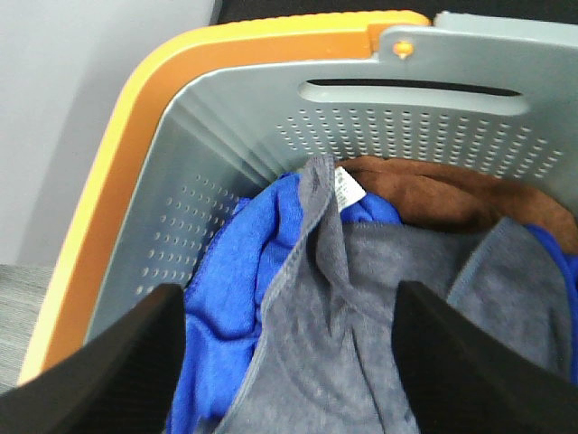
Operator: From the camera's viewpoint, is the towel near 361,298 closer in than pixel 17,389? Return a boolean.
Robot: False
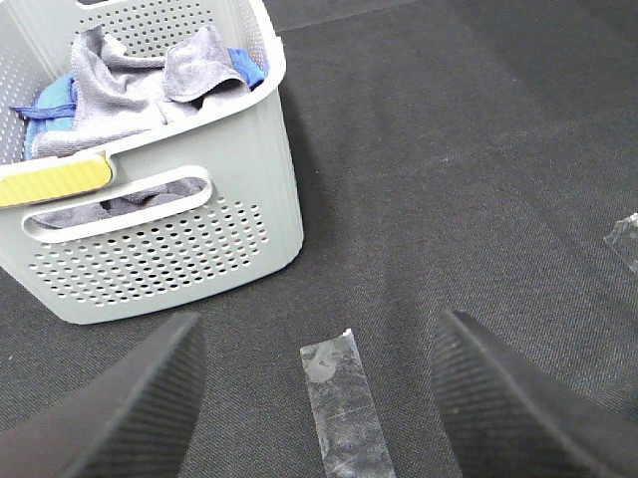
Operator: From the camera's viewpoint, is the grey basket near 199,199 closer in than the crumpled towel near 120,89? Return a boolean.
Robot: True
